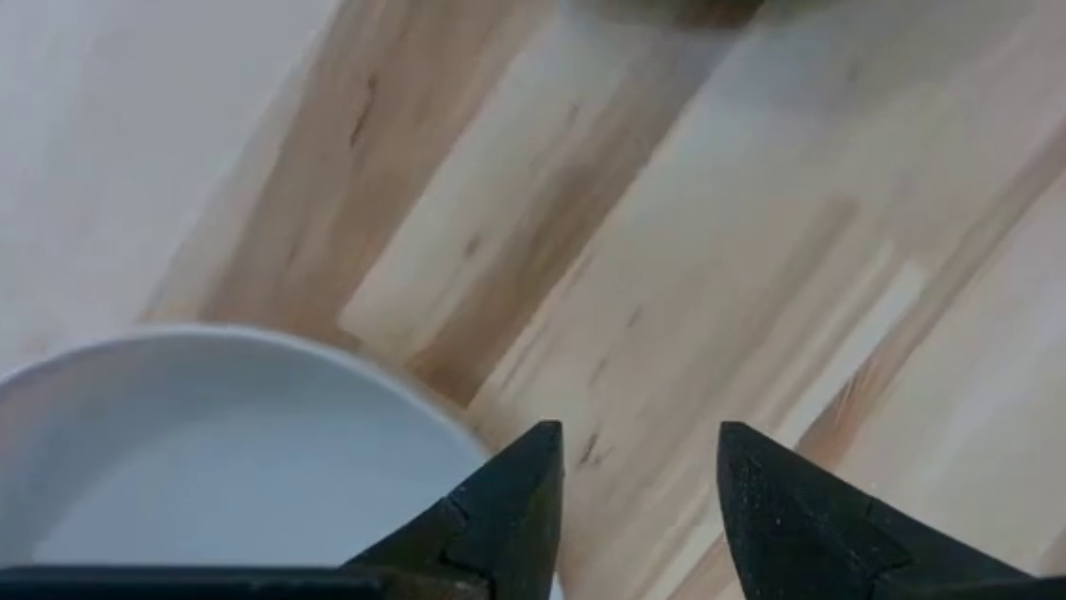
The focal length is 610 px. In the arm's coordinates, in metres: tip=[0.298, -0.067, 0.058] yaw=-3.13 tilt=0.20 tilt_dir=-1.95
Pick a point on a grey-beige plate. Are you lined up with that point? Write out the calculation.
Grey-beige plate: at (215, 469)
Where the gripper would land: (609, 371)
Error right in the image ≈ -0.114 m
Error up in the image ≈ -0.027 m
Image right, in the arm's axes = (cos(yaw), sin(yaw)) = (cos(-3.13), sin(-3.13)) = (-1.000, -0.012)
Image up, in the arm's axes = (-sin(yaw), cos(yaw)) = (0.012, -1.000)
Move = error right × image right + error up × image up = -0.114 × (-1.000, -0.012) + (-0.027) × (0.012, -1.000) = (0.114, 0.028) m
Goal = tip + move = (0.298, -0.067) + (0.114, 0.028) = (0.412, -0.039) m
Distance to move = √(0.114² + 0.028²) = 0.117 m
Lined up (within 0.02 m)? 0.117 ≥ 0.02, so no
